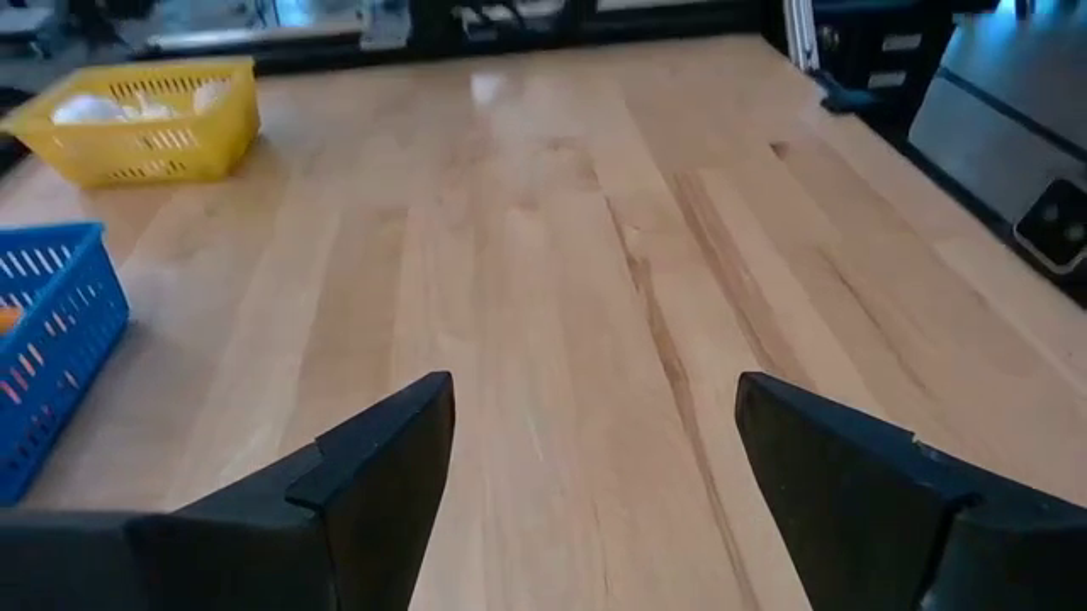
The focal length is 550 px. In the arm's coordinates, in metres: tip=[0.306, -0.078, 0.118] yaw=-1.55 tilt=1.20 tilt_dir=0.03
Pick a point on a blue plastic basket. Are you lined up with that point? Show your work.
Blue plastic basket: pixel (58, 279)
Spot straight below the gripper: below the image
Gap right in the image: about -0.248 m
Gap up in the image: about 0.137 m
Image right, in the arm's axes = (cos(yaw), sin(yaw)) = (cos(-1.55), sin(-1.55)) = (0.021, -1.000)
Image up, in the arm's axes = (-sin(yaw), cos(yaw)) = (1.000, 0.021)
Move = gap right * image right + gap up * image up = -0.248 * (0.021, -1.000) + 0.137 * (1.000, 0.021) = (0.132, 0.251) m
Goal = tip + move = (0.306, -0.078) + (0.132, 0.251) = (0.438, 0.173) m
Length of the move = sqrt(0.132^2 + 0.251^2) = 0.284 m
Lined up (within 0.02 m)? 0.284 >= 0.02, so no
